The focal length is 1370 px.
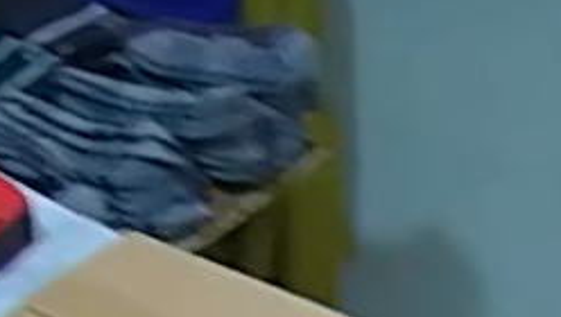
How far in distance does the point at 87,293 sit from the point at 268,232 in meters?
0.471

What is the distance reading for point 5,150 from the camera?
51.32 inches

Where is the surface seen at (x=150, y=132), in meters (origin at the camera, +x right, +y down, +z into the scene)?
(-0.126, -0.025, 1.320)

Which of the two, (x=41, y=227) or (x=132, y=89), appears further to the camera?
(x=132, y=89)

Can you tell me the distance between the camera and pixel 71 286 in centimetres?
100.5

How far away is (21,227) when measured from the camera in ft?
3.429

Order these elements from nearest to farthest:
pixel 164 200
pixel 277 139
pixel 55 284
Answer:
1. pixel 55 284
2. pixel 164 200
3. pixel 277 139

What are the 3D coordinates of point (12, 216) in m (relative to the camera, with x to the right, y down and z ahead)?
(-0.206, 0.044, 1.046)

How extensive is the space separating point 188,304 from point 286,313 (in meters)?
0.070

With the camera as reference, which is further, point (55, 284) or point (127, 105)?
point (127, 105)

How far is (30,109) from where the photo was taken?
4.495ft

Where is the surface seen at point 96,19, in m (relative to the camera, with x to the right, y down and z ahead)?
(-0.206, -0.155, 1.528)

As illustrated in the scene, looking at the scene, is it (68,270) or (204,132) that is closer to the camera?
(68,270)

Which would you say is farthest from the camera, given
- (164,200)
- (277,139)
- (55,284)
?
(277,139)

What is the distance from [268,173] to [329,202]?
11.1 cm

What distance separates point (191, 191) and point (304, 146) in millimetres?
152

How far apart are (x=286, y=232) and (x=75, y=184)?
11.07 inches

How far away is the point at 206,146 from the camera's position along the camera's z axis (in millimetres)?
1332

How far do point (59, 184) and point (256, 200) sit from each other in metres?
0.215

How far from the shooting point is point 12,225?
1.042 metres

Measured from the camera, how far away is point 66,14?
1.550 metres

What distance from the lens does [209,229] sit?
130.3 centimetres

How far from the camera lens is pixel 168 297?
97.9 cm
